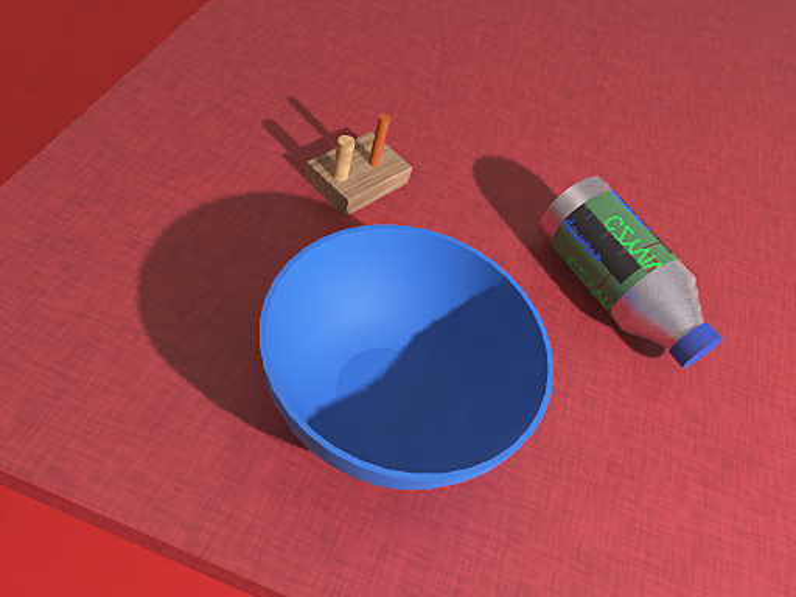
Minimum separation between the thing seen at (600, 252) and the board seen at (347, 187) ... 9.8cm
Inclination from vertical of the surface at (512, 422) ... 23 degrees
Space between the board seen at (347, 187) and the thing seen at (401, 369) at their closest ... 7.1cm
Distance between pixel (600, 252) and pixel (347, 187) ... 17.3cm
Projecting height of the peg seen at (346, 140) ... 3.1cm
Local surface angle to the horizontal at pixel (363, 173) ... 0 degrees
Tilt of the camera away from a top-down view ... 39 degrees
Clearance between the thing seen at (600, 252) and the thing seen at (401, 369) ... 8.6cm
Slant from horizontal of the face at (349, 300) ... 50 degrees
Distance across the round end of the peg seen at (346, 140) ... 1.1cm
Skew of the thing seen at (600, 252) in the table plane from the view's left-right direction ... 59 degrees
